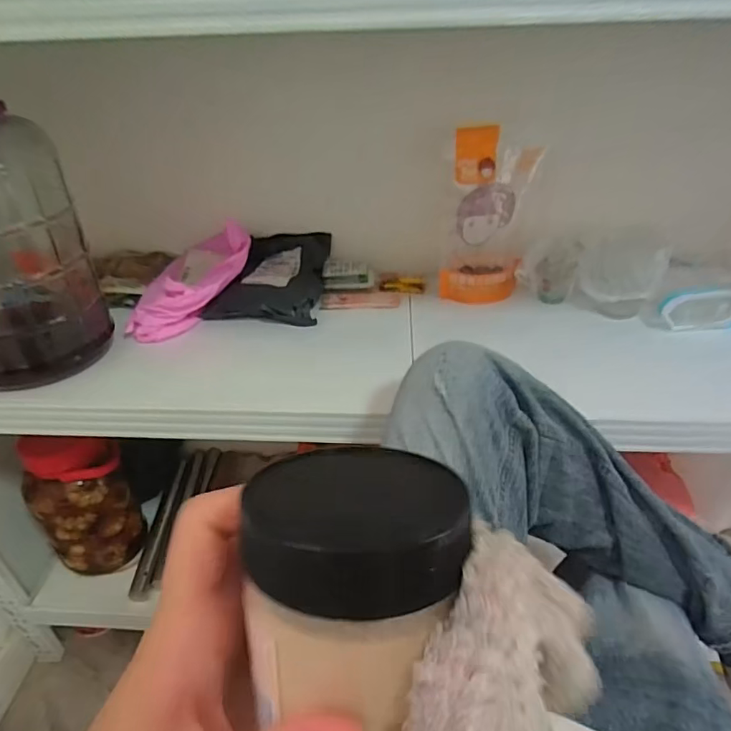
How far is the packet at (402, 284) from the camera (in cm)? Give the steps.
Endpoints: (379, 281), (425, 287)
Physical size ≈ 8.0 cm
Size in pixels = √((425 − 379)² + (287 − 281)²) = 46 px
Focal length ≈ 520 px
Distance = focal length × physical size ÷ size in pixels = 520 × 8.0 ÷ 46 = 90.4 cm
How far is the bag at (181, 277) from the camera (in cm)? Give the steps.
Endpoints: (135, 339), (245, 230)
Physical size ≈ 24.5 cm
Size in pixels = √((245 − 135)² + (339 − 230)²) = 155 px
Distance = focal length × physical size ÷ size in pixels = 520 × 24.5 ÷ 155 = 82.2 cm
